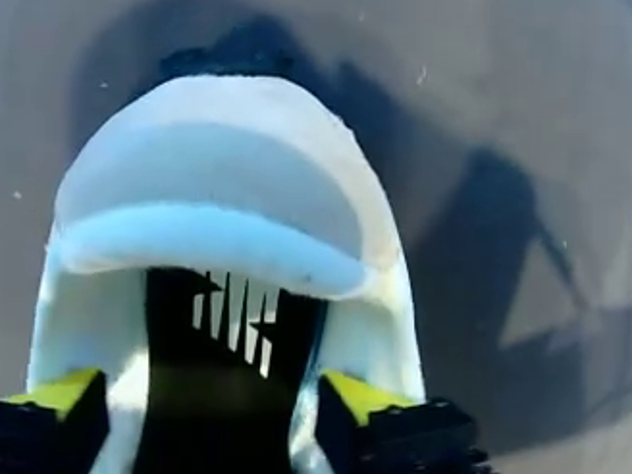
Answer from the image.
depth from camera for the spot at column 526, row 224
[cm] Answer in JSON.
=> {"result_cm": 18.6}
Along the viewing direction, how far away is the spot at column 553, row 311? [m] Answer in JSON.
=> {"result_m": 0.202}
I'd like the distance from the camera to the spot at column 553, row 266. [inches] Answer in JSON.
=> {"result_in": 7.7}
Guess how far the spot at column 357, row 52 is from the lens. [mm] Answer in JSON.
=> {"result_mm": 155}
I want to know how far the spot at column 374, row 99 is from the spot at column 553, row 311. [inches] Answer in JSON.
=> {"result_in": 6.1}
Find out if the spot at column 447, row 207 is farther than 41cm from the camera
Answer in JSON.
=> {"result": false}
